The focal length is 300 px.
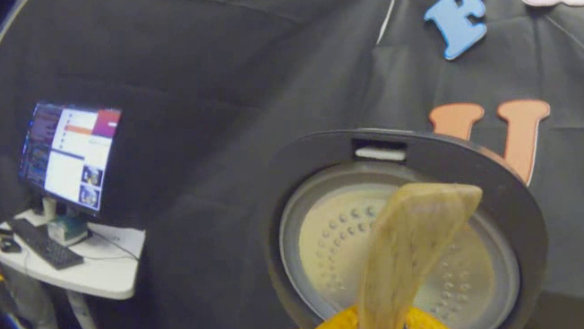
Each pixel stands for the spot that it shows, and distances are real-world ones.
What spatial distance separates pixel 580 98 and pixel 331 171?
688mm

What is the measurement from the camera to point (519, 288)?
0.333 ft

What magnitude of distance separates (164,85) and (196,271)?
2.457ft

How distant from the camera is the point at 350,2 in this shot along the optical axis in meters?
1.040

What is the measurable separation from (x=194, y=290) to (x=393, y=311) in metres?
1.038

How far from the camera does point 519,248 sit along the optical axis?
9.9cm

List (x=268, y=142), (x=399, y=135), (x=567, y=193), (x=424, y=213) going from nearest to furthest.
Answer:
(x=424, y=213) < (x=399, y=135) < (x=567, y=193) < (x=268, y=142)

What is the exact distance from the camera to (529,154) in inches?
20.40

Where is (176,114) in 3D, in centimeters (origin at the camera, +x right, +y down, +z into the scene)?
(-42.8, -20.7, 99.4)

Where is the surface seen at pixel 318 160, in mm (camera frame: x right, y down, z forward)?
(13, -2, 151)

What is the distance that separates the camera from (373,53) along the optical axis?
1.063 m

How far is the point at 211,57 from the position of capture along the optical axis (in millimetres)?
983

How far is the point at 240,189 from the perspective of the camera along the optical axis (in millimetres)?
937

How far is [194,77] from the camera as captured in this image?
3.248ft

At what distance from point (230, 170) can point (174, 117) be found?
319mm

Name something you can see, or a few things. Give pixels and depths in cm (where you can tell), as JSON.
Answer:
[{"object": "spoon handle", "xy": [408, 266], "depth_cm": 8.5}, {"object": "lid", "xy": [322, 247]}]

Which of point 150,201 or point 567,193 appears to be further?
point 150,201

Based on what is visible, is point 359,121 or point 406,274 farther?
point 359,121
